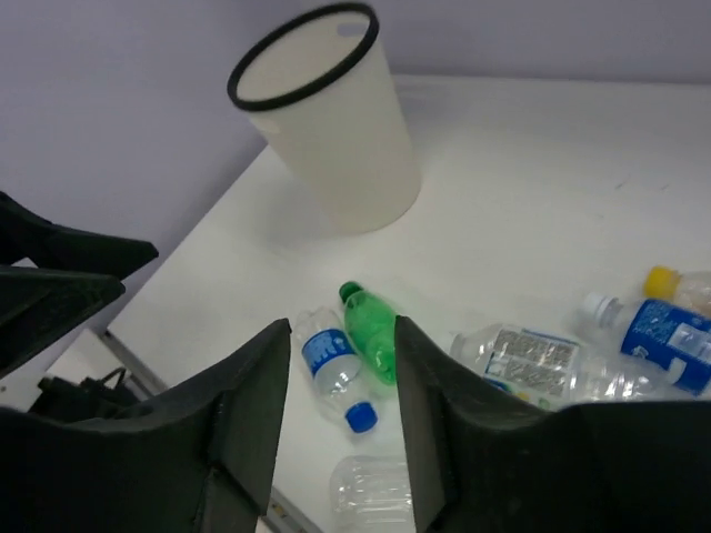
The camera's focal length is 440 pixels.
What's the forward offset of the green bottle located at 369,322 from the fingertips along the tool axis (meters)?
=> 0.183 meters
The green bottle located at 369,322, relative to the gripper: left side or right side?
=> right
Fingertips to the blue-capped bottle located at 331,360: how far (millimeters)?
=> 331 millimeters
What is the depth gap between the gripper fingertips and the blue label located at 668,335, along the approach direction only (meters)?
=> 0.103 meters
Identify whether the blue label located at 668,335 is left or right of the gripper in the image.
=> right
